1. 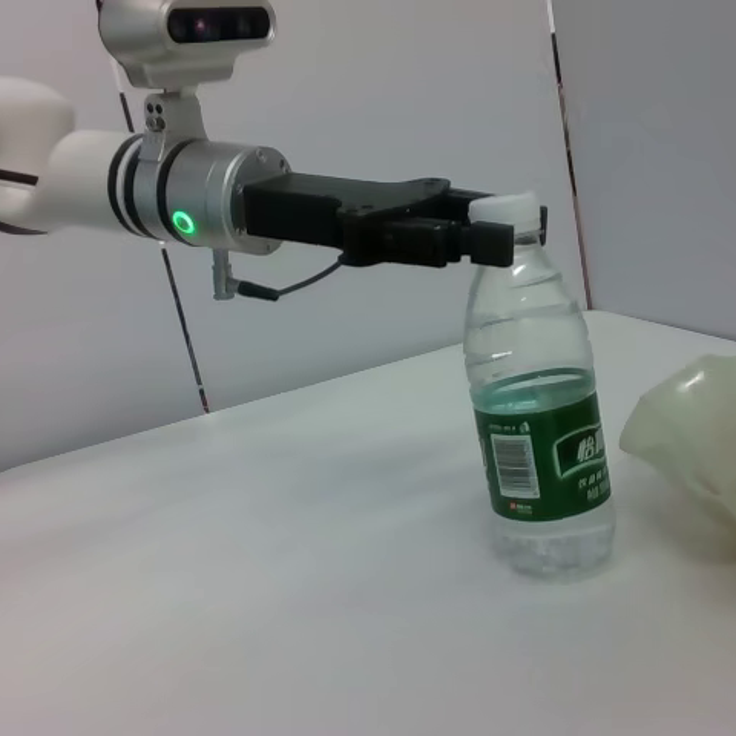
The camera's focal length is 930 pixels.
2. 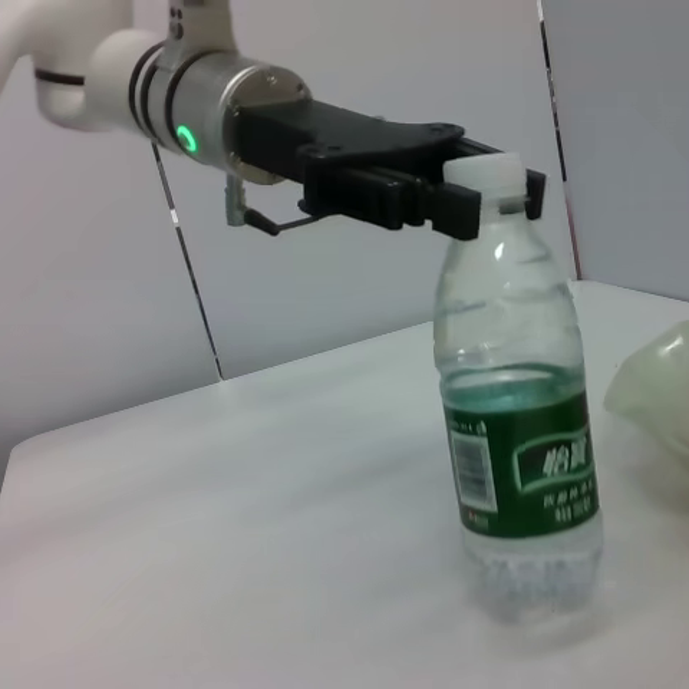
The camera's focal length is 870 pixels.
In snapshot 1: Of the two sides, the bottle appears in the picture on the right.
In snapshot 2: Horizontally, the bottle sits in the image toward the right.
